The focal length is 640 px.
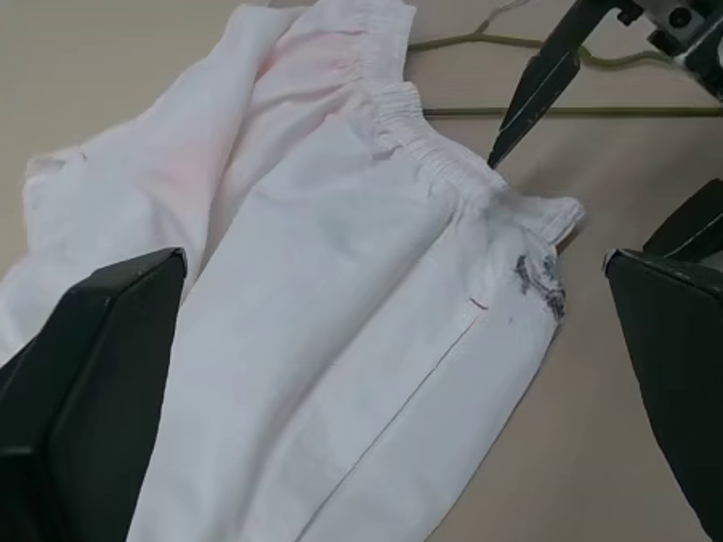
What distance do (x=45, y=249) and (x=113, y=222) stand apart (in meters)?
0.039

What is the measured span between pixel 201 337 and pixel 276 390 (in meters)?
0.045

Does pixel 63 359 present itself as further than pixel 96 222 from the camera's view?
No

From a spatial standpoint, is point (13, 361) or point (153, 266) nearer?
point (13, 361)

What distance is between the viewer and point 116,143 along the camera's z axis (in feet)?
1.199

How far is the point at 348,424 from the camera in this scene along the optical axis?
0.710 feet

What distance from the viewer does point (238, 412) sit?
0.741ft

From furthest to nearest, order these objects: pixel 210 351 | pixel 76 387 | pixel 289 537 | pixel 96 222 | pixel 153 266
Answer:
pixel 96 222 > pixel 210 351 > pixel 289 537 > pixel 153 266 > pixel 76 387

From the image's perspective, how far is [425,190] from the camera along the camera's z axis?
0.939ft

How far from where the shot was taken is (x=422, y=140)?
1.052 ft

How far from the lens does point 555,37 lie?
23.0 cm

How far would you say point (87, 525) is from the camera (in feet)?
0.218

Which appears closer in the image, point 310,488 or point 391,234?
point 310,488

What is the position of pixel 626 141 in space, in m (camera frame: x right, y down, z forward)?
(0.125, -0.062, 0.301)

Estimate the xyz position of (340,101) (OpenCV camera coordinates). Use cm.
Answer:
(-1.3, -9.7, 35.6)

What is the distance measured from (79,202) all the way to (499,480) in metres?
0.259

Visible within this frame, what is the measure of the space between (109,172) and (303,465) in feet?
0.704

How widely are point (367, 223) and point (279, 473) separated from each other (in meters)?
0.115

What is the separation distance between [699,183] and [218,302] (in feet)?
0.692

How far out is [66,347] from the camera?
6.7cm

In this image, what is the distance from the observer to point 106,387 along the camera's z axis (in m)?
0.069

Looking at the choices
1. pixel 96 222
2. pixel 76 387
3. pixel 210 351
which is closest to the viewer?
pixel 76 387

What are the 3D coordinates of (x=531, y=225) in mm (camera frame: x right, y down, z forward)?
(69, -19, 262)
